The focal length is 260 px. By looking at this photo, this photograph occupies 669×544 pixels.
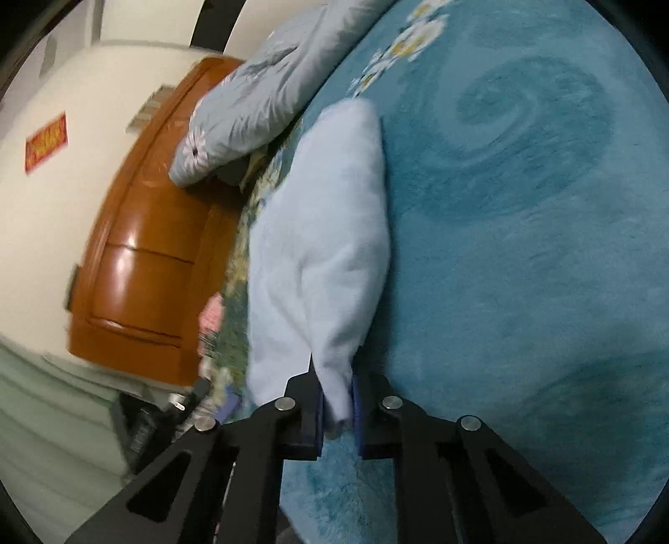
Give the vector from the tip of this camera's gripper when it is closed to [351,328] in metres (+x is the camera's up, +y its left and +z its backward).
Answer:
(0.019, -0.006, 0.016)

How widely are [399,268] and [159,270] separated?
871mm

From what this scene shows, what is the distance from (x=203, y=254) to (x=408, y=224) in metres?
0.860

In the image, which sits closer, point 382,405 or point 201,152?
point 382,405

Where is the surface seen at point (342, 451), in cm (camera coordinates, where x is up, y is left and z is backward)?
(-10.1, -0.5, -13.5)

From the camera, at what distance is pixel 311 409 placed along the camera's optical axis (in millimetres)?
83

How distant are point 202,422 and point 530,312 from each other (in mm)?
113

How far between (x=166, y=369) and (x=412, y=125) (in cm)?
91.3

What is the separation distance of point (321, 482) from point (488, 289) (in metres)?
0.164

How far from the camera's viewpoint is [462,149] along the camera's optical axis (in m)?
0.104

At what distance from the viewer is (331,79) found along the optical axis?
1.231 ft

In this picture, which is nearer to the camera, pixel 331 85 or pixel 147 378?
pixel 331 85

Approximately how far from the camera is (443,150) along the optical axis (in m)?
0.116

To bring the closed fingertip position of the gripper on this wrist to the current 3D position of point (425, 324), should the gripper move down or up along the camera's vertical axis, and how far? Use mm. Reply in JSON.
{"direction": "up", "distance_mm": 21}

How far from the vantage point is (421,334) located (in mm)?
109

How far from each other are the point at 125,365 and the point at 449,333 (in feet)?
3.147

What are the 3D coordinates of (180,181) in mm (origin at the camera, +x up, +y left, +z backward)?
(373, 542, -725)

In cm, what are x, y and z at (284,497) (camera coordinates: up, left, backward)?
(-19.8, 4.7, -17.9)

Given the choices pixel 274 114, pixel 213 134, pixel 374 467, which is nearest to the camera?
pixel 374 467

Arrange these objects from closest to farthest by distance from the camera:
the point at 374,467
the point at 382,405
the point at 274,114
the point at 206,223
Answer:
the point at 382,405
the point at 374,467
the point at 274,114
the point at 206,223

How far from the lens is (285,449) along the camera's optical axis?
68mm

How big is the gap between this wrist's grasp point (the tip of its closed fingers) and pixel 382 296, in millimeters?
41

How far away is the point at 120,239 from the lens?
0.671 meters

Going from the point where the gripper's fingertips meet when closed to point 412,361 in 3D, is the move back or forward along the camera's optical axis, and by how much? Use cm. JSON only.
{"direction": "back", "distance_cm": 2.1}

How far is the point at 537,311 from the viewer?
6.4 cm

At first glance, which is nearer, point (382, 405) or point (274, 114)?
point (382, 405)

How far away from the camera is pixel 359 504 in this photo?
10.8 centimetres
